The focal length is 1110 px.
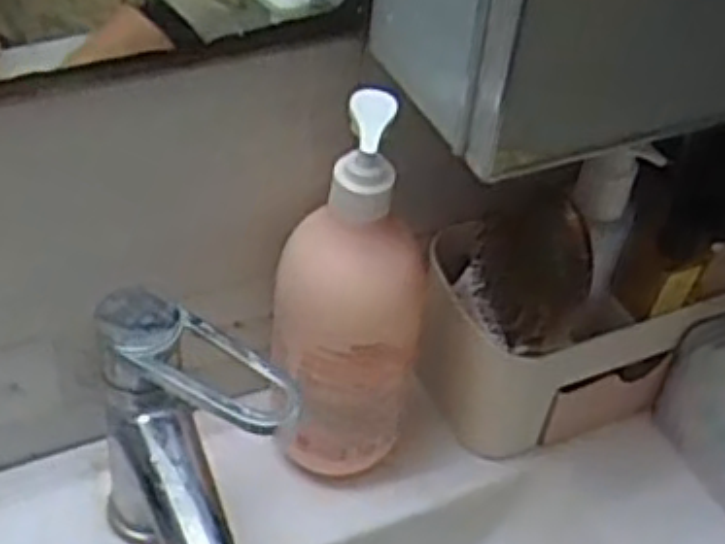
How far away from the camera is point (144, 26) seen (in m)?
0.848

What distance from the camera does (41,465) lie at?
2.171ft

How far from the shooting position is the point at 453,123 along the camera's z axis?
512 millimetres

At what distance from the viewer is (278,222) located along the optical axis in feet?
2.006

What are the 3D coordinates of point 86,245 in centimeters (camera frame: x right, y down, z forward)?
(-14.4, -1.4, 57.8)

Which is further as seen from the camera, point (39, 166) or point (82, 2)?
point (82, 2)

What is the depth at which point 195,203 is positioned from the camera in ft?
1.913

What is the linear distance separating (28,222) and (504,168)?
23.7 centimetres

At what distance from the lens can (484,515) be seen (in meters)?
0.680

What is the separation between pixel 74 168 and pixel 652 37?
0.907ft

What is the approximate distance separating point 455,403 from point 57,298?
0.299 metres

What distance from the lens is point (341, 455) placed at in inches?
25.43

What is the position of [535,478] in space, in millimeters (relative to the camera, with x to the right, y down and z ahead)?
(106, 126, 680)

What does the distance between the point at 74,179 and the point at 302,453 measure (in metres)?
0.212

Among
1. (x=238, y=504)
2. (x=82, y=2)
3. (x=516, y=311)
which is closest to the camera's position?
(x=516, y=311)

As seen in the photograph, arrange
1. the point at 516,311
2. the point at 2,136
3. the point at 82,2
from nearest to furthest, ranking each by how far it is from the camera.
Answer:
the point at 2,136 < the point at 516,311 < the point at 82,2

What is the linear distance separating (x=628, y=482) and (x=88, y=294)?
13.45 inches

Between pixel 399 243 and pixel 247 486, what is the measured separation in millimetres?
185

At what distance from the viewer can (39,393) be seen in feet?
2.065

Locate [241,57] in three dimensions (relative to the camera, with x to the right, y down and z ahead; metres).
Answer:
(-0.056, -0.099, 0.517)

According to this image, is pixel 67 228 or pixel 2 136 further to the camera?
pixel 67 228

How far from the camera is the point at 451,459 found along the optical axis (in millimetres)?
676
